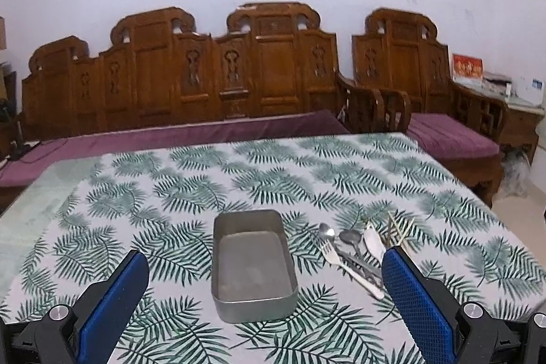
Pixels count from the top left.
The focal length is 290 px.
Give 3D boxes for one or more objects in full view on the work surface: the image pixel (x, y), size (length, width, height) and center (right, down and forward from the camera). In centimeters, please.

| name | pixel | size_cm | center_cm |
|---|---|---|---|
| gray metal tray | [254, 279] | [21.7, 13.7, 5.3] | [-3.4, 13.0, 45.9] |

